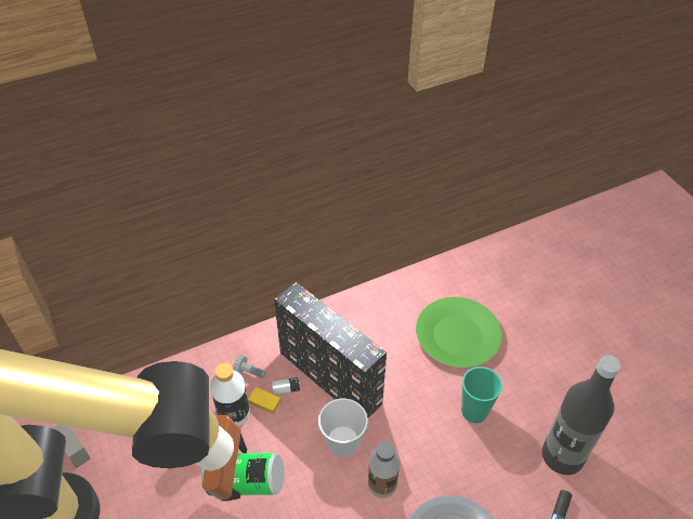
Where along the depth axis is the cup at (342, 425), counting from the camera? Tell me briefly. Around 1.33 metres.
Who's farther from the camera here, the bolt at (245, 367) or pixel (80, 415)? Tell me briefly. I think the bolt at (245, 367).
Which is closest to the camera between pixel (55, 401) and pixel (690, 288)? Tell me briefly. The nearer one is pixel (55, 401).
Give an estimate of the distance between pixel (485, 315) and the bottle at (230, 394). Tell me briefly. The distance is about 0.55 metres.
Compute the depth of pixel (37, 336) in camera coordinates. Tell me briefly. Maybe 2.41 metres.
